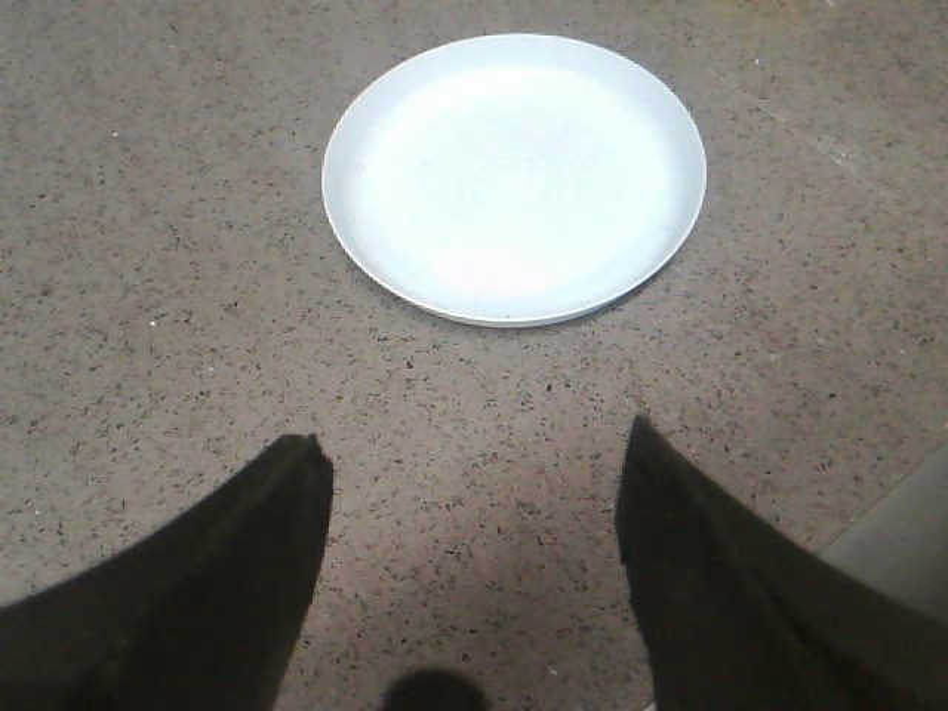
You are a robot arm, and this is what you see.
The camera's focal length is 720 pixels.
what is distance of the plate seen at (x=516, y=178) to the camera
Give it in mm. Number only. 368
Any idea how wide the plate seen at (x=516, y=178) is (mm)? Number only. 182
